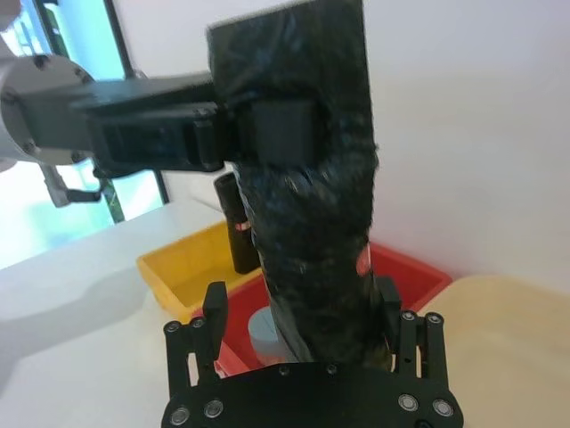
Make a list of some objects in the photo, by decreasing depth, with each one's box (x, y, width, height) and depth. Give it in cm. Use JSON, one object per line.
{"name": "yellow plastic bin", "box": [137, 222, 125, 102], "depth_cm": 55.7}
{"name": "black cylindrical bottle", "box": [215, 173, 45, 101], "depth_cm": 54.3}
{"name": "red plastic bin", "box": [216, 243, 236, 132], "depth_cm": 41.7}

